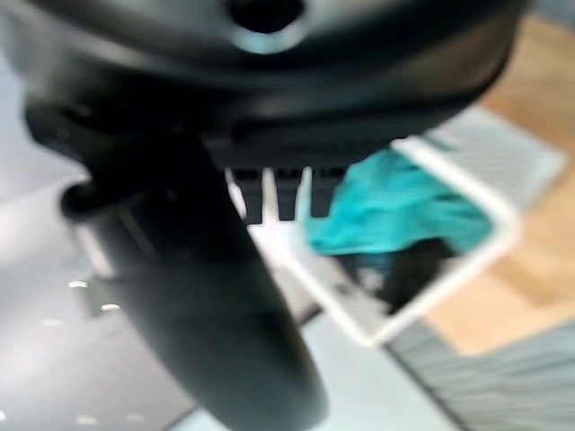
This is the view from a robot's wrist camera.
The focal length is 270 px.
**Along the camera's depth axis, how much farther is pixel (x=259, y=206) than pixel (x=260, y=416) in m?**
Just about 0.061 metres.

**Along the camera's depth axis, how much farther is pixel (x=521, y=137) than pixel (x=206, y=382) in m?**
Just about 0.181 metres.

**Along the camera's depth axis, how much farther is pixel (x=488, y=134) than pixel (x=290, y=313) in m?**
Just about 0.173 metres.

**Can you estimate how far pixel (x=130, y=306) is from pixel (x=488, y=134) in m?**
I get 0.322 metres.

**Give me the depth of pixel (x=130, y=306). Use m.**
Roughly 0.063 metres.

